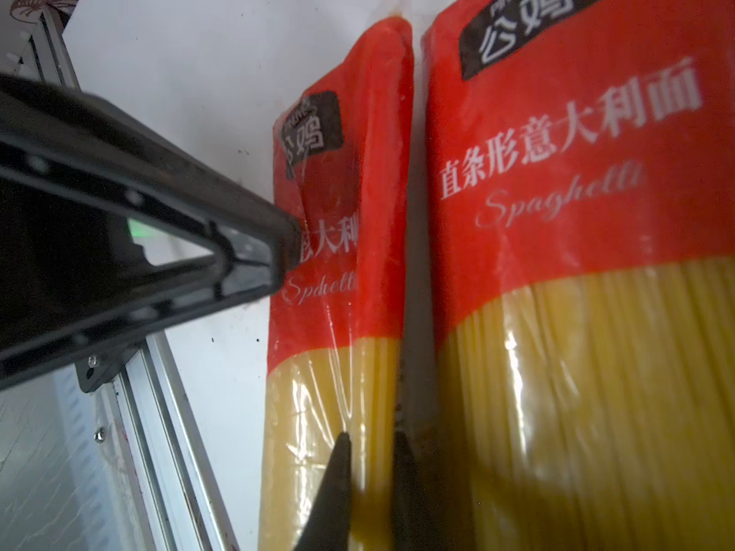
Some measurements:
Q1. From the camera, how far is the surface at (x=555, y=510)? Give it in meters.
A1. 0.071

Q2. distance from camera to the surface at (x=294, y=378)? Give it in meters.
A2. 0.110

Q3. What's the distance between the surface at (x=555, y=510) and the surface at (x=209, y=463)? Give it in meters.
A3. 0.184

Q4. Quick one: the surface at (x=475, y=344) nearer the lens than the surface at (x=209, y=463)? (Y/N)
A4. Y

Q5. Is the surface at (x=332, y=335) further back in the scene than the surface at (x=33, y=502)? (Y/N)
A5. N

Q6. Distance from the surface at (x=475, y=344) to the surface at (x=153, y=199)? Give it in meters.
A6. 0.087

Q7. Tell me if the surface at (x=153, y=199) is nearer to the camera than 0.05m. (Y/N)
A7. N

